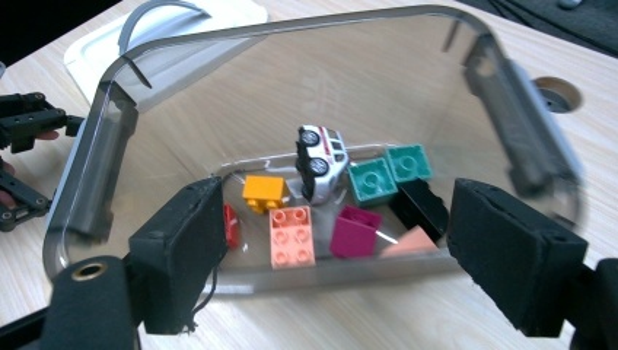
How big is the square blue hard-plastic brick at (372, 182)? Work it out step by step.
Physical size ≈ 3.6 cm
Opposite edges: (366, 161), (378, 203)
Apparent size = √((378 − 366)² + (203 − 161)²) = 44 px
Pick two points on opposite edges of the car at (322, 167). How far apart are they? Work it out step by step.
Physical size ≈ 6.4 cm
Opposite edges: (322, 127), (322, 203)
Apparent size = 203 − 127 = 76 px
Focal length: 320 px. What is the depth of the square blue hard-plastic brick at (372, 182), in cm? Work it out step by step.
Depth = focal length × physical size ÷ apparent size = 320 × 3.6 ÷ 44 = 26.2 cm
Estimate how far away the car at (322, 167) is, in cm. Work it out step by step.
Depth = focal length × physical size ÷ apparent size = 320 × 6.4 ÷ 76 = 26.9 cm
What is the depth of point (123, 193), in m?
0.19
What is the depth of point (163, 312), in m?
0.07
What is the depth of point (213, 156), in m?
0.31
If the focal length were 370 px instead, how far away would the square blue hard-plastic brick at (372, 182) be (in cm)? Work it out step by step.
Depth = focal length × physical size ÷ apparent size = 370 × 3.6 ÷ 44 = 30.3 cm
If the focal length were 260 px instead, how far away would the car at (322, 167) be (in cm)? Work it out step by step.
Depth = focal length × physical size ÷ apparent size = 260 × 6.4 ÷ 76 = 21.9 cm
